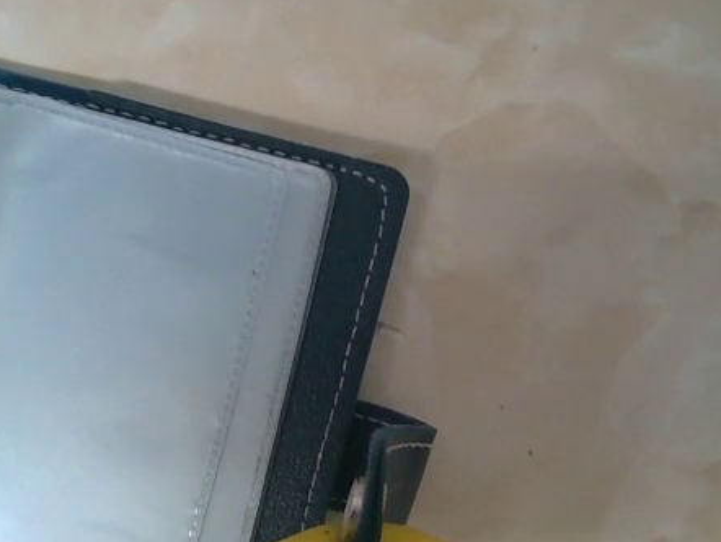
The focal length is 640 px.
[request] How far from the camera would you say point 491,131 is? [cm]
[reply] It's about 11.9 centimetres away.
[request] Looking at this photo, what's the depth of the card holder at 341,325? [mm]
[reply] Close to 117 millimetres.
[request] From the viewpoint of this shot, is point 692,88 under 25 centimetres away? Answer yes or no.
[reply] yes
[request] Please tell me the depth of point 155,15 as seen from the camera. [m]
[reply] The depth is 0.119 metres.
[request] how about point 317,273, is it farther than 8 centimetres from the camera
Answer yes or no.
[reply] yes
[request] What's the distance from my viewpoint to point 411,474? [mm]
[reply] Maybe 116 millimetres.
